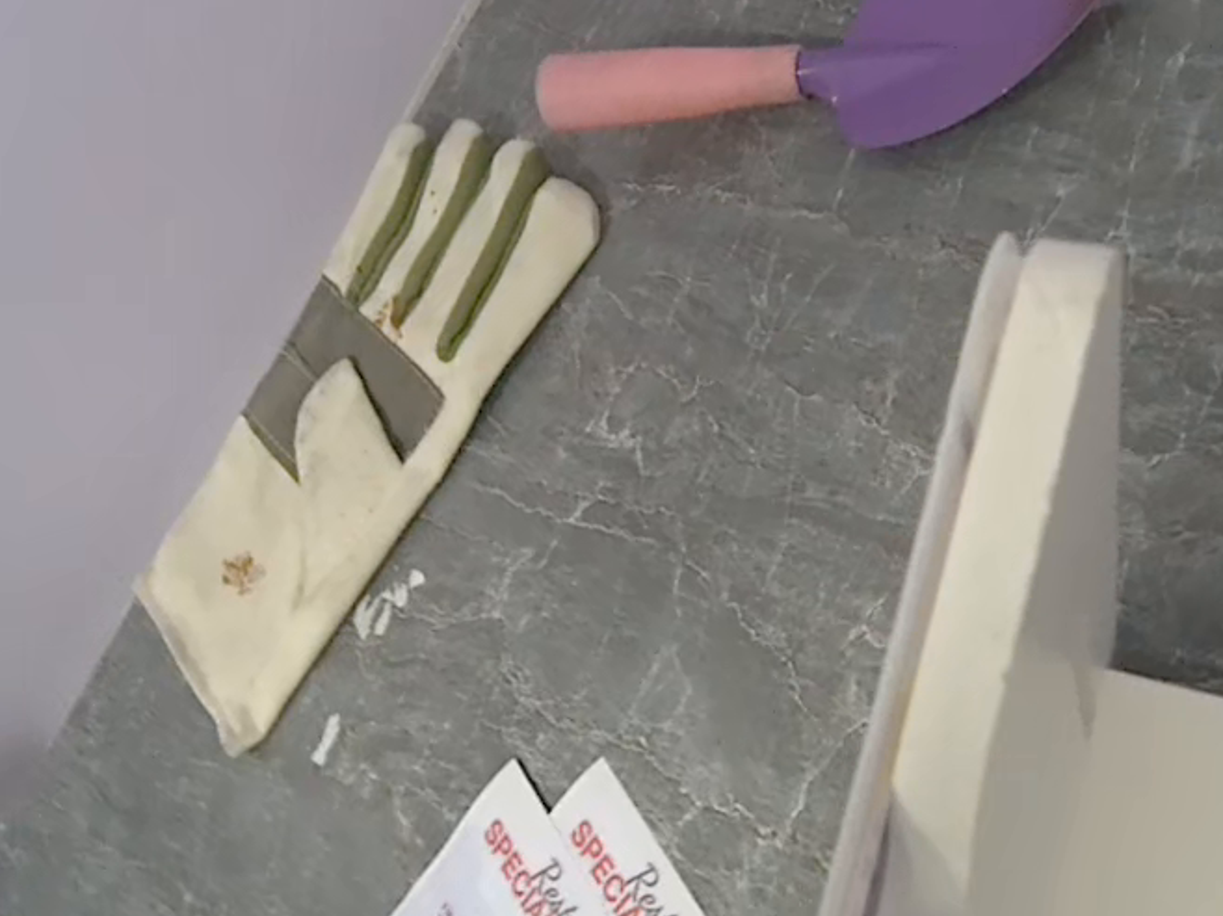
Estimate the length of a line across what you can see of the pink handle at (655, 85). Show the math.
Real size ≈ 9.6 cm
Edges: (538, 95), (795, 75)
Size in pixels = √((795 - 538)² + (95 - 75)²) = 258 px
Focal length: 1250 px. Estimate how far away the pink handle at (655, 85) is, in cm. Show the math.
Depth = focal length · real size / size in pixels = 1250 · 9.6 / 258 = 46.5 cm
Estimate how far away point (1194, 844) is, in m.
0.29
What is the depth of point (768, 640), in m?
0.38
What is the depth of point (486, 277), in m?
0.49
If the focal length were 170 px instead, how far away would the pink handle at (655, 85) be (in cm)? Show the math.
Depth = focal length · real size / size in pixels = 170 · 9.6 / 258 = 6.3 cm
